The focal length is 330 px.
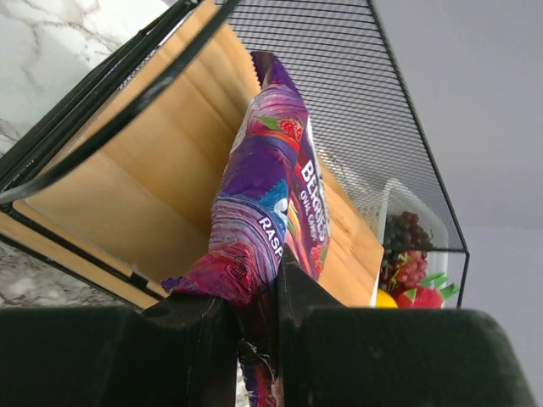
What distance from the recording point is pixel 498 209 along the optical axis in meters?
0.670

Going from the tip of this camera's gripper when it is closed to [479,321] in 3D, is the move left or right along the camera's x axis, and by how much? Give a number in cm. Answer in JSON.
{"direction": "right", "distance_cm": 2.7}

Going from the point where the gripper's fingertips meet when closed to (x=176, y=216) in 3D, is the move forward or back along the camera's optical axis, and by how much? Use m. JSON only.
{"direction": "forward", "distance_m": 0.024}

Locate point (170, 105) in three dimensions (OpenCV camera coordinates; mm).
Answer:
(-54, -53, 171)

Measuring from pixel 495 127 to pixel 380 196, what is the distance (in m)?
0.264

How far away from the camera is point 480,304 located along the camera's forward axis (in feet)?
2.419

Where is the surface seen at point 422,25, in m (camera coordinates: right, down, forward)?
(0.142, -0.173, 0.313)

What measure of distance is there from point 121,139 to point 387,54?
14.6cm

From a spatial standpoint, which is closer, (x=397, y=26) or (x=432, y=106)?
(x=397, y=26)

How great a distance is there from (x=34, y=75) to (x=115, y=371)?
316 mm

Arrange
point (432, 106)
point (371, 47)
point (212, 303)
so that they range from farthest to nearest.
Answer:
1. point (432, 106)
2. point (371, 47)
3. point (212, 303)

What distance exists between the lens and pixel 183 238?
176 millimetres

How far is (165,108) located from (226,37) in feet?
0.217

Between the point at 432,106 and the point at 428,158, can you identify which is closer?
the point at 428,158

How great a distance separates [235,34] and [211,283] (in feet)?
0.564

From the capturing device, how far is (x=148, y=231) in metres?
0.162

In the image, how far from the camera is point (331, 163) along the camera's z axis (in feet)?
0.894

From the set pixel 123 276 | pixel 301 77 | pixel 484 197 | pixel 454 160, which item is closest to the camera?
pixel 123 276

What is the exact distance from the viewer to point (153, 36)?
0.173 m

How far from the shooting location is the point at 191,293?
87 millimetres

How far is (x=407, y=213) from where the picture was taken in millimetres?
290

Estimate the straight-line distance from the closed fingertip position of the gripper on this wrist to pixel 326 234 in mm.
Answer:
56

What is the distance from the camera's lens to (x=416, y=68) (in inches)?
14.37

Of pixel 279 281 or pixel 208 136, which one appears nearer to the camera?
pixel 279 281

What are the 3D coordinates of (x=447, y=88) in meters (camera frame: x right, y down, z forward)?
(0.203, -0.139, 0.384)

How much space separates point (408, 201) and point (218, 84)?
179 mm

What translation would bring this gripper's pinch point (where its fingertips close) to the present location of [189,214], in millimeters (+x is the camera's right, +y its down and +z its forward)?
(-39, -15, 29)
